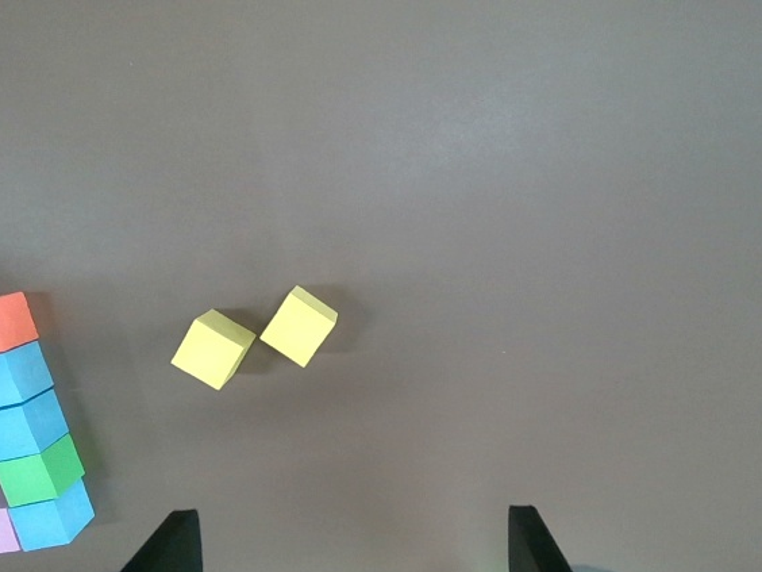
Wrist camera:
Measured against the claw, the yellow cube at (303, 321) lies left.
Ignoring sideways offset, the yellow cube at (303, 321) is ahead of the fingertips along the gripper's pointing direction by 42 cm.
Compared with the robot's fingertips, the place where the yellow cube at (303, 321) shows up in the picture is higher.
